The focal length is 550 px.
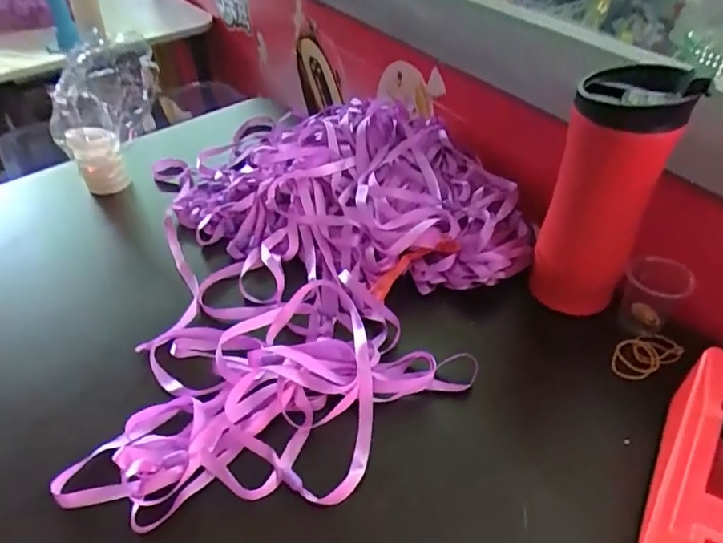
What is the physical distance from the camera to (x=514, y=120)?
0.739 meters

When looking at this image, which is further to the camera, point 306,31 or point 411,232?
point 306,31

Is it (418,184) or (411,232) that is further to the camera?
(418,184)

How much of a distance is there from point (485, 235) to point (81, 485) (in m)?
0.360

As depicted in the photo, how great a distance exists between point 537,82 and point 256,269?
1.899ft

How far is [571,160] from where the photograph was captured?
42.2cm

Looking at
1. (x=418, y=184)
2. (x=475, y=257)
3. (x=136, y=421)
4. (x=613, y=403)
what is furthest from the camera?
(x=418, y=184)

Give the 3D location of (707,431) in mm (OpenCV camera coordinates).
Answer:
(200, 92, 313)

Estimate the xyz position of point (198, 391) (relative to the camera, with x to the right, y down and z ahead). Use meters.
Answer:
(-0.122, 0.090, 0.405)

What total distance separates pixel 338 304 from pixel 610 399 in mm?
233

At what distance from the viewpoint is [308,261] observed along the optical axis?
1.689 ft

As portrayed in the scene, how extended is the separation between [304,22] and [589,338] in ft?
2.319

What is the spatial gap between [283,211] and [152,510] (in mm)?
301

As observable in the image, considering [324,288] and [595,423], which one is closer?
[595,423]

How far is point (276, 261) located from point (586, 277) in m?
0.275

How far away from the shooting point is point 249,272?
51.8 centimetres

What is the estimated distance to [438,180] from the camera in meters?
0.557

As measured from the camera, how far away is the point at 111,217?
2.114 ft

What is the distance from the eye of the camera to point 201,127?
2.608 ft

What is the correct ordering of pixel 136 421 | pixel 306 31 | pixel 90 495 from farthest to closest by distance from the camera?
pixel 306 31, pixel 136 421, pixel 90 495

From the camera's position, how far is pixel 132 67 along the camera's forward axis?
599 millimetres

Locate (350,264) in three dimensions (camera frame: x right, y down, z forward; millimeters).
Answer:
(-10, -6, 503)

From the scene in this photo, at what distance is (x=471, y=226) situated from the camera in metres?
0.503
